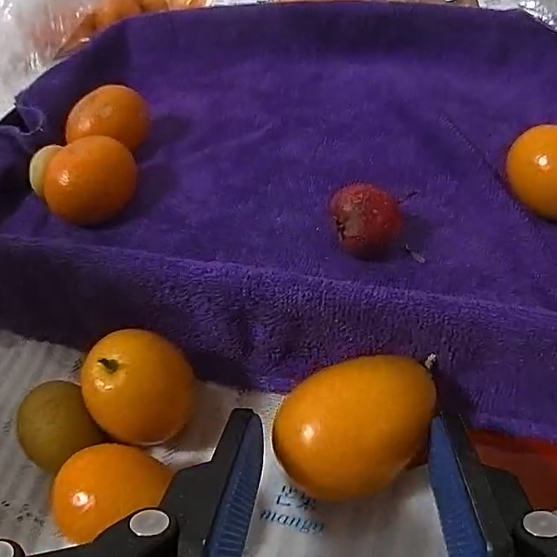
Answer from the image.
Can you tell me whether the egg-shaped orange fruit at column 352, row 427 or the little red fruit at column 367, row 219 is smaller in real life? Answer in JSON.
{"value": "little red fruit"}
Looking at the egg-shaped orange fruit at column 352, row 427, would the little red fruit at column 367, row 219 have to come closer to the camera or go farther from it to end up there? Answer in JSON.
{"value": "closer"}
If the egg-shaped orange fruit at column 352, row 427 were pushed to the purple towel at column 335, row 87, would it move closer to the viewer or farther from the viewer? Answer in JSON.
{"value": "farther"}
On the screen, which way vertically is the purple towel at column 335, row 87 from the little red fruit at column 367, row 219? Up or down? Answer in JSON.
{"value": "up"}
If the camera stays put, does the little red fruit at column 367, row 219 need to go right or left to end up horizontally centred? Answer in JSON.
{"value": "left"}
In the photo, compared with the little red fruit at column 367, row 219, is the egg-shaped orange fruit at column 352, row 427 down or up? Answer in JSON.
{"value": "down"}
